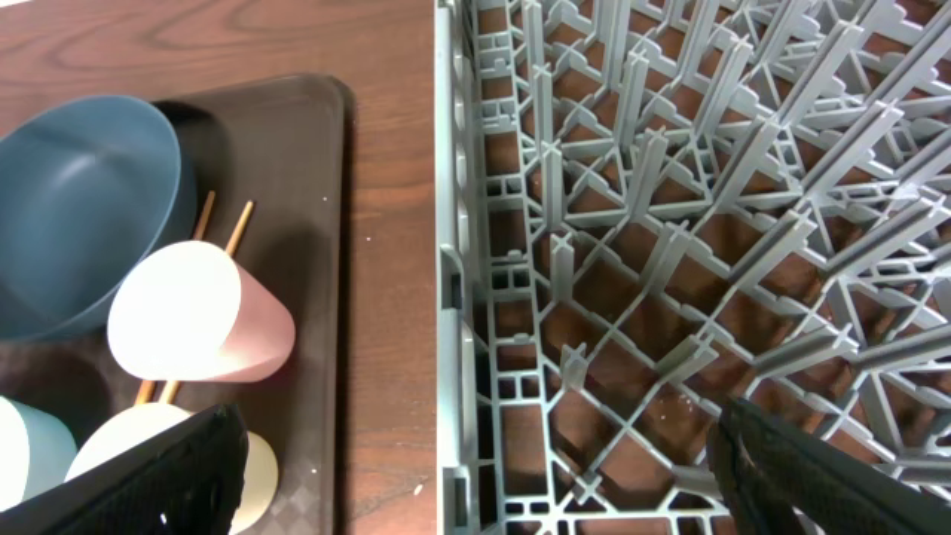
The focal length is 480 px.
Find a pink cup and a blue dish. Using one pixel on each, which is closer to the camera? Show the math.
Pink cup: at (199, 321), depth ≈ 25.1 cm
Blue dish: at (97, 180), depth ≈ 40.5 cm
Depths: 25.1 < 40.5
Answer: pink cup
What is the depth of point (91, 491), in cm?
6.1
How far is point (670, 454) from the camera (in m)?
0.268
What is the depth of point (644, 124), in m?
0.332
